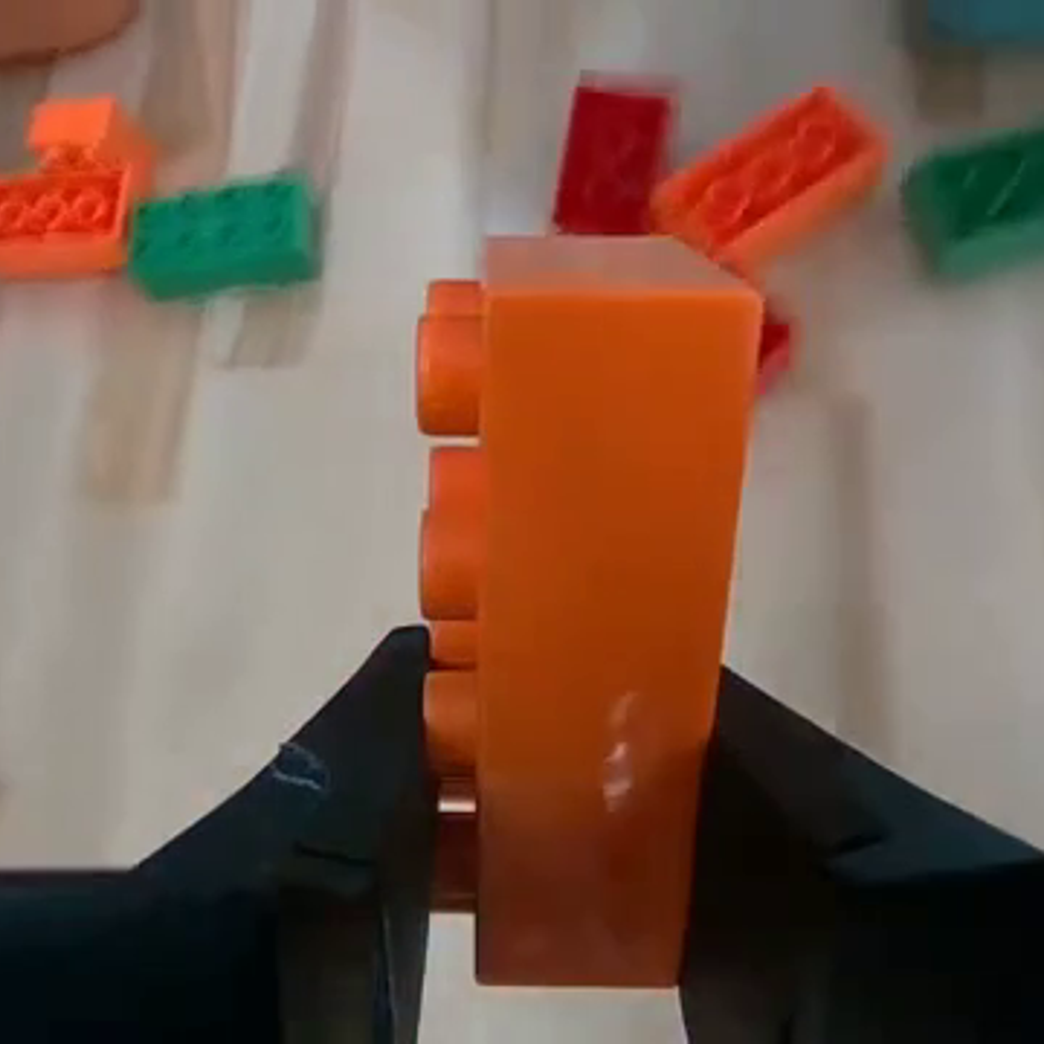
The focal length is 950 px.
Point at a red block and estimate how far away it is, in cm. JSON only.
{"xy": [622, 120], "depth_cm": 29.6}
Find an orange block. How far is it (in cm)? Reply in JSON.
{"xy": [796, 169], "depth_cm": 28.8}
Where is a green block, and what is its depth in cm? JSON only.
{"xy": [1039, 189], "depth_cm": 26.7}
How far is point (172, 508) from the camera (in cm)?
31.7
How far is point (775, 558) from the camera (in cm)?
27.1
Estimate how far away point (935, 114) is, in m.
0.304
